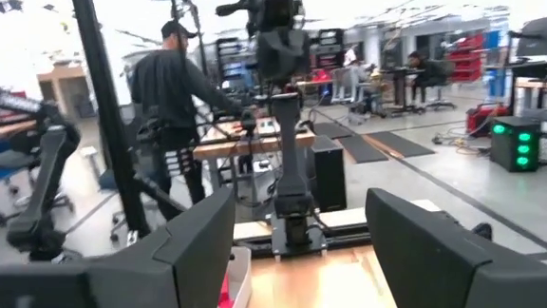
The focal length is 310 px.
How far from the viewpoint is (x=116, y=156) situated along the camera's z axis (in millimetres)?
637

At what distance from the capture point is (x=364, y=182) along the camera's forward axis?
10.490 feet

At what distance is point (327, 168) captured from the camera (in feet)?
8.26

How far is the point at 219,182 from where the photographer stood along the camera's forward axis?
6.960ft

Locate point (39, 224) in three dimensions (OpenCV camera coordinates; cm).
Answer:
(-52.1, 15.8, 66.4)

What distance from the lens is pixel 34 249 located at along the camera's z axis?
67.3cm

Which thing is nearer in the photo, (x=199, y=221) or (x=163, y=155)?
(x=199, y=221)

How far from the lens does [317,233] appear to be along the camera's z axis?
0.74 metres

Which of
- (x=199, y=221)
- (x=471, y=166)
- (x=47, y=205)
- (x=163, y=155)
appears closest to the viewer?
(x=199, y=221)

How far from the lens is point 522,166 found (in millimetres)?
3037

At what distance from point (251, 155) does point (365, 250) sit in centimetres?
129.7

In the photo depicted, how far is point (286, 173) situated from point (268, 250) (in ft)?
0.61

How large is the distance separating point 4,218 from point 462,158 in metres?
5.02

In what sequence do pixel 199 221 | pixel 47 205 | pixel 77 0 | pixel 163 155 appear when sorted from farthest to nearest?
pixel 163 155 > pixel 47 205 > pixel 77 0 > pixel 199 221

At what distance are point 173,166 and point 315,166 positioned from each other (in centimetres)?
111.5

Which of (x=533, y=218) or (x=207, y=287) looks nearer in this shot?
(x=207, y=287)

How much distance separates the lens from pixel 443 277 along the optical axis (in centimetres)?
6.5

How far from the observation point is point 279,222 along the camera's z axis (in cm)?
81.7

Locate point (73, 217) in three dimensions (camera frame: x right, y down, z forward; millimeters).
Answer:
(-2010, 636, 3009)

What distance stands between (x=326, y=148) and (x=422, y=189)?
1.08 m

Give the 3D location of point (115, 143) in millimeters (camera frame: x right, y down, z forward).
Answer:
(-332, -23, 631)

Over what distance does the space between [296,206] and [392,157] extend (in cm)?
350.4
